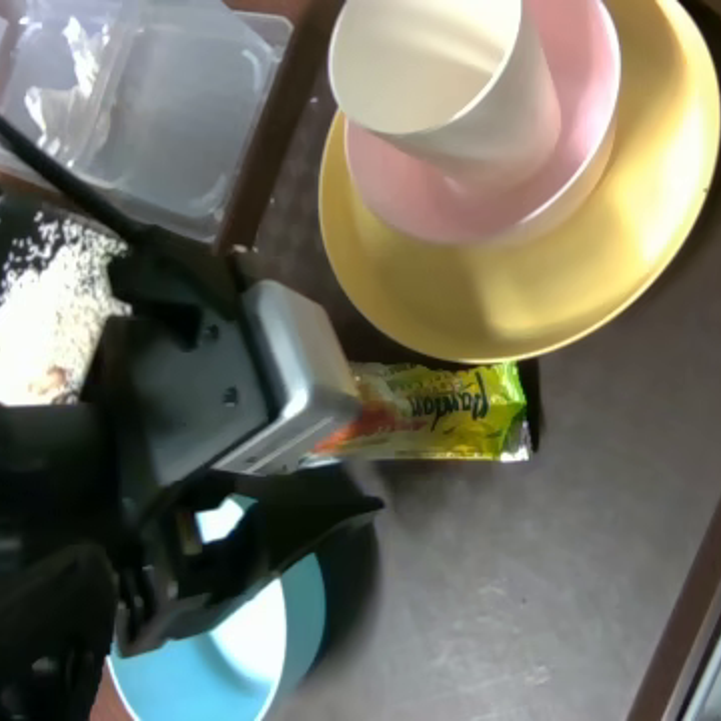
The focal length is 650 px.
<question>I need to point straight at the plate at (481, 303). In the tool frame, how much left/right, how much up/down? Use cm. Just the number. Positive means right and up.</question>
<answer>2.6, -2.9</answer>
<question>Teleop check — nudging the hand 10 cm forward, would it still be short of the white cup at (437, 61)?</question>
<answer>yes</answer>
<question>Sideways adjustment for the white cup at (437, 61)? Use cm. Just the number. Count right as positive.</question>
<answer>0.5</answer>
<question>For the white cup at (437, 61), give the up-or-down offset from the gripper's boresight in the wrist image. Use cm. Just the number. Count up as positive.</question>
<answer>7.2</answer>
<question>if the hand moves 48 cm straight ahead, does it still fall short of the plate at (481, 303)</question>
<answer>no</answer>
